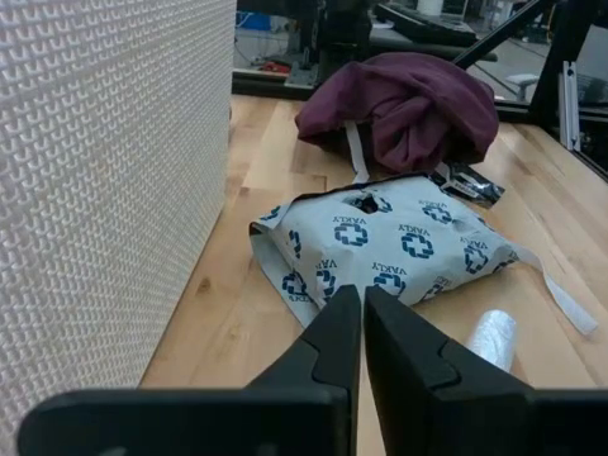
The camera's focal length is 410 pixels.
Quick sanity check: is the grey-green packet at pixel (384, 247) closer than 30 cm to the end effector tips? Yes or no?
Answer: Yes
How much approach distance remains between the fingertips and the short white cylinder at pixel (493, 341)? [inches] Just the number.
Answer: 5.0
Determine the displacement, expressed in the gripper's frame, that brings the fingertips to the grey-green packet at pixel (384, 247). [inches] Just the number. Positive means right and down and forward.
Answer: [+1.3, +2.2, +7.1]
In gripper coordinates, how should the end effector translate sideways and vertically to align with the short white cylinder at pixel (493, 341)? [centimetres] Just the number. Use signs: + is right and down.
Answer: [+9.8, +10.0]
